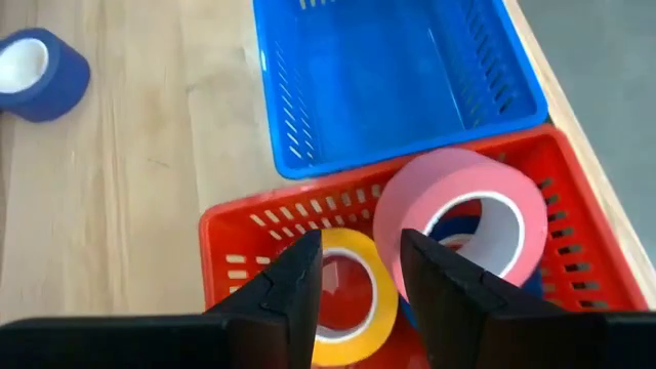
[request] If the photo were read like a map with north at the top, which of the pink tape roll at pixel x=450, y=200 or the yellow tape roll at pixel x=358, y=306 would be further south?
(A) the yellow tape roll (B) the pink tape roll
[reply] (A)
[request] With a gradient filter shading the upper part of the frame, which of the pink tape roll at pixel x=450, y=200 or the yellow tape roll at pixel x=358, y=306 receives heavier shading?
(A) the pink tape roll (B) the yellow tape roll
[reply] (A)
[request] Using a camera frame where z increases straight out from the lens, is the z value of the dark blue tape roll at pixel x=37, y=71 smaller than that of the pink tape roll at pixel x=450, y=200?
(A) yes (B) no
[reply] (B)
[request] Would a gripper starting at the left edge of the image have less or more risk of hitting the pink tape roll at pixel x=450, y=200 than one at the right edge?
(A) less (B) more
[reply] (A)
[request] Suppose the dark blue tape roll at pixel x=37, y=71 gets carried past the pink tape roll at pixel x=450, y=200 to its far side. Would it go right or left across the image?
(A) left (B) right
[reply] (B)
